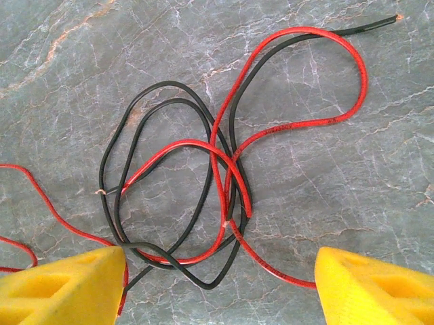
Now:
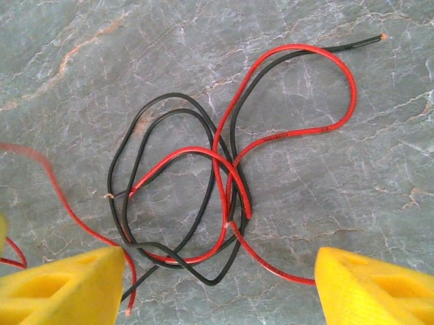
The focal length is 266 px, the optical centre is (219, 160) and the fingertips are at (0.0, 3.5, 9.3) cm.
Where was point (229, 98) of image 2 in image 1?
[228, 87]
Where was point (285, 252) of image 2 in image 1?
[287, 253]
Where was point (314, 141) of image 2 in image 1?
[321, 134]
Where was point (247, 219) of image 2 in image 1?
[248, 218]
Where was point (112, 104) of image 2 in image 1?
[103, 94]
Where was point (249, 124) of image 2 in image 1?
[250, 115]
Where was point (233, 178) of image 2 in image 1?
[232, 173]
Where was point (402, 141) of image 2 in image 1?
[417, 133]
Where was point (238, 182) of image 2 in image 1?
[237, 178]
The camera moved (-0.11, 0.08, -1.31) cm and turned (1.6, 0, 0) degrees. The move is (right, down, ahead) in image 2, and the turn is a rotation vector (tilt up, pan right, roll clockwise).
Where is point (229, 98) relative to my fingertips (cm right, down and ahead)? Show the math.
Same point in image 1: (228, 87)
Lens distortion: small
Without the rotation = (228, 87) rotated by (-1.6, 0, 0) degrees = (228, 95)
Shift in y = 95 - 98 = -3 px, too small to triangulate
Estimated depth ≈ 19.3 cm
Right of the camera = (x - centre x) · depth / focal length = (229 - 219) · 19.3 / 266 = 0.7 cm
Down from the camera = (y - centre y) · depth / focal length = (98 - 160) · 19.3 / 266 = -4.5 cm
From the fingertips = (right, down, depth) - fingertips = (0.7, -4.5, 19.3) - (0.0, 3.5, 9.3) = (0.7, -8.0, 10.0) cm
Would closing now pinch that exact spot? no
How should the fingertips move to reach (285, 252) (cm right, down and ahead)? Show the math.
Same point in image 1: (287, 253)
Lens distortion: small
Without the rotation = (287, 253) rotated by (-1.6, 0, 0) degrees = (288, 261)
Shift in y = 261 - 252 = 9 px, too small to triangulate
Estimated depth ≈ 17.0 cm
Right of the camera = (x - centre x) · depth / focal length = (285 - 219) · 17.0 / 266 = 4.2 cm
Down from the camera = (y - centre y) · depth / focal length = (252 - 160) · 17.0 / 266 = 5.9 cm
From the fingertips = (right, down, depth) - fingertips = (4.2, 5.9, 17.0) - (0.0, 3.5, 9.3) = (4.2, 2.4, 7.7) cm
Would closing now pinch that exact spot? no
